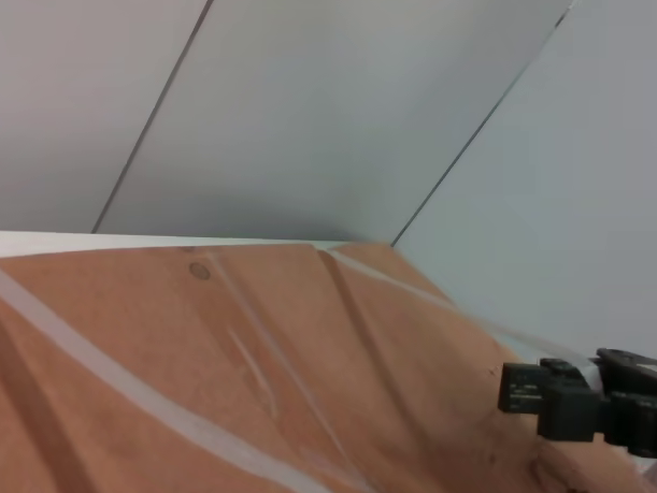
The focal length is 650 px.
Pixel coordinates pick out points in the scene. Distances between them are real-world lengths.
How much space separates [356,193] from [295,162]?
0.353ft

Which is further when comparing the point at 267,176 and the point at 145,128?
the point at 267,176

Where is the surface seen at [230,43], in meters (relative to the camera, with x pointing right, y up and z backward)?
(-0.089, 0.185, -0.599)

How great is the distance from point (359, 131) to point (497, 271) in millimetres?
245

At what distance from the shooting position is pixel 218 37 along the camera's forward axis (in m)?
0.590

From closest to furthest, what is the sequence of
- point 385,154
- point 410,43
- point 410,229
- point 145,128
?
point 145,128, point 410,43, point 385,154, point 410,229

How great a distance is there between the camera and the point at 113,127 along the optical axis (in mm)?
588

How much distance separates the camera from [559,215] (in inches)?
29.82

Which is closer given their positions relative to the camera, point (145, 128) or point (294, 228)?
point (145, 128)

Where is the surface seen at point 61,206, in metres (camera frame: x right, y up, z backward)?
(-0.248, 0.037, -0.613)

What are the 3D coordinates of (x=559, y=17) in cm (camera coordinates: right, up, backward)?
(26.2, 26.0, -75.3)

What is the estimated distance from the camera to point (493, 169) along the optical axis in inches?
31.83

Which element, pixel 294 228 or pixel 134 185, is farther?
pixel 294 228

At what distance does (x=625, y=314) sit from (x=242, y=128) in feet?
1.484

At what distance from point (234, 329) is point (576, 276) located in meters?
0.430

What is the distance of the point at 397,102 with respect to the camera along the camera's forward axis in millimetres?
734

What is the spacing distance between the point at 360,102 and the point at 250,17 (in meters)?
0.166

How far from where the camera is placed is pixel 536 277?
775 mm

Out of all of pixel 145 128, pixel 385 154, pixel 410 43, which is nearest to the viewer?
pixel 145 128

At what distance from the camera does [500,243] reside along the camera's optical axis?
2.633 feet

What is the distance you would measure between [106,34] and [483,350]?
501 millimetres

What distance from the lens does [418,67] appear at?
71.7cm

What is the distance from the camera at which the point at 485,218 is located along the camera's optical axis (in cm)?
81.6
